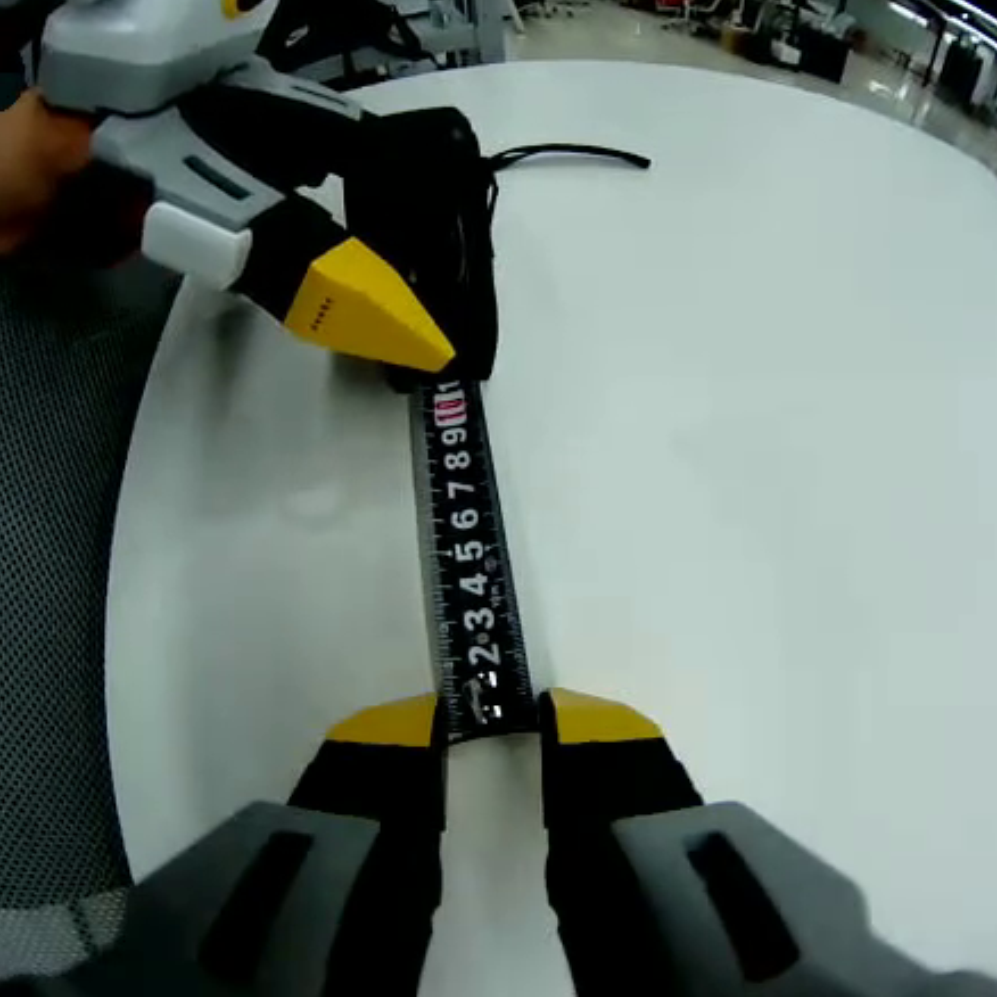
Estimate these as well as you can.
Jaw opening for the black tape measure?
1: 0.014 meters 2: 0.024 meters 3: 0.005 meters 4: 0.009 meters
2
